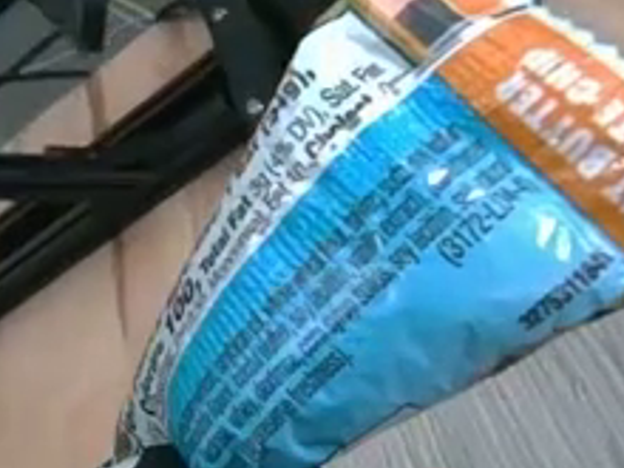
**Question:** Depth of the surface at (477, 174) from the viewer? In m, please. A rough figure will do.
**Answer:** 0.08

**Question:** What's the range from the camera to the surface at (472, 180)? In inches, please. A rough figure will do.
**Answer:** 3

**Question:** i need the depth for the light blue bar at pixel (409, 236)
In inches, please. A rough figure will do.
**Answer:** 3

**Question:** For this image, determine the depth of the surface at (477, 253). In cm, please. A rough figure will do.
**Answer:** 8

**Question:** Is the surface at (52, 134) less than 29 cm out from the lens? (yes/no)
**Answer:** No

